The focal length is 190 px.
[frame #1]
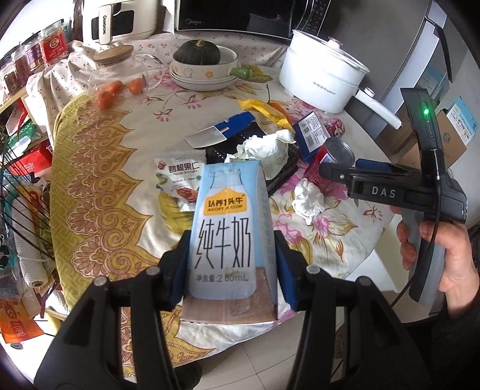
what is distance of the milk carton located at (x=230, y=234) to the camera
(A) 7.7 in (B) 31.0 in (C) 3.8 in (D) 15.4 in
C
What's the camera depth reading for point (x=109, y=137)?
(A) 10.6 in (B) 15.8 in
A
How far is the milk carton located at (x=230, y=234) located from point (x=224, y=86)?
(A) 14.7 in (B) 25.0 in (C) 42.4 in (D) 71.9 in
A
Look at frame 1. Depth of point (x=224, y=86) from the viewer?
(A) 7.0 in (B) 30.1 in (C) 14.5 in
C
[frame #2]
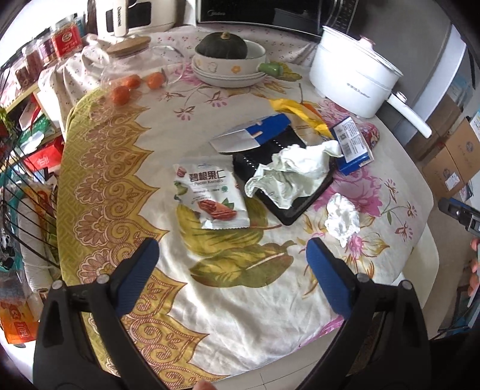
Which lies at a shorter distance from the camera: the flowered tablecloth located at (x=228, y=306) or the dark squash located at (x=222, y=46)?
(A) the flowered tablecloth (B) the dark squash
A
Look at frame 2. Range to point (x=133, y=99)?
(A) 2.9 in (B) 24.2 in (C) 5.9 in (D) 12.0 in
D
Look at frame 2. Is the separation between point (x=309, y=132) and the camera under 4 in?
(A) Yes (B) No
B
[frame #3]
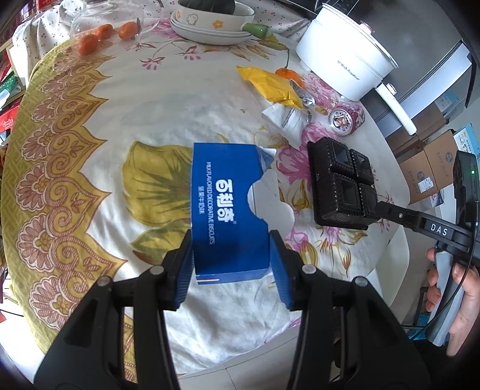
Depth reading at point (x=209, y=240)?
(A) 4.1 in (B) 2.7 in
A
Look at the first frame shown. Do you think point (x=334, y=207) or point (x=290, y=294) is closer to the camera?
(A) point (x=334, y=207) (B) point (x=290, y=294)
B
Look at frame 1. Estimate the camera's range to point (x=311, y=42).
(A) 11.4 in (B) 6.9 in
A
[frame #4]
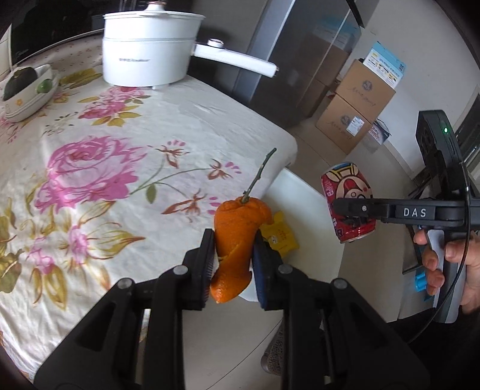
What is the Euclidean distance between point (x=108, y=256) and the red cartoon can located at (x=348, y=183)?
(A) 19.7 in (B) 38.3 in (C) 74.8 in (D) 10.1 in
D
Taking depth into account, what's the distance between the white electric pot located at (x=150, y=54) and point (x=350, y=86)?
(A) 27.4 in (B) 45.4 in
B
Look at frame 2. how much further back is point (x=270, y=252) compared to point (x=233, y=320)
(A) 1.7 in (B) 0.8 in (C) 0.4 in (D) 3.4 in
A
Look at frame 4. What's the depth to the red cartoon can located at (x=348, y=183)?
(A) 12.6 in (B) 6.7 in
B
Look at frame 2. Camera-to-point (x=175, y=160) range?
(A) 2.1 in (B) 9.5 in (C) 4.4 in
B
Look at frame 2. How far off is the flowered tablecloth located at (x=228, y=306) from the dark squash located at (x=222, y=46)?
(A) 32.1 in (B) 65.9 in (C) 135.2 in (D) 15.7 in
D
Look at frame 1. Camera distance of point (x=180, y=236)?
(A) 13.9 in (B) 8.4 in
B
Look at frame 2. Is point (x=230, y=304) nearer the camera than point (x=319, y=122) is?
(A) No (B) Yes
B
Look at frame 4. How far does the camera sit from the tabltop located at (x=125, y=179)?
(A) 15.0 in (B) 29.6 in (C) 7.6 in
C
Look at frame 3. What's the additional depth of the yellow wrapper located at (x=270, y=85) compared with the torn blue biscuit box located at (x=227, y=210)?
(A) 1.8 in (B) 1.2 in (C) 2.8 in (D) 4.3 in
C
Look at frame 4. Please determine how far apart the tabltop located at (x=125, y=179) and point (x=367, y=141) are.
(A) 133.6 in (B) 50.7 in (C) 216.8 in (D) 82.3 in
D
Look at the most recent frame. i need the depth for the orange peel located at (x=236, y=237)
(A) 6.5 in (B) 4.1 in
B
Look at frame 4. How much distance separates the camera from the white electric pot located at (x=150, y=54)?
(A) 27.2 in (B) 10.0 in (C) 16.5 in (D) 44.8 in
B
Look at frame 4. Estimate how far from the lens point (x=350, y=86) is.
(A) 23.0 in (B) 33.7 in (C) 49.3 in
B
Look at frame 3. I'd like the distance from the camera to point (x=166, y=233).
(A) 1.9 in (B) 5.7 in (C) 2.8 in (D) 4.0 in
B
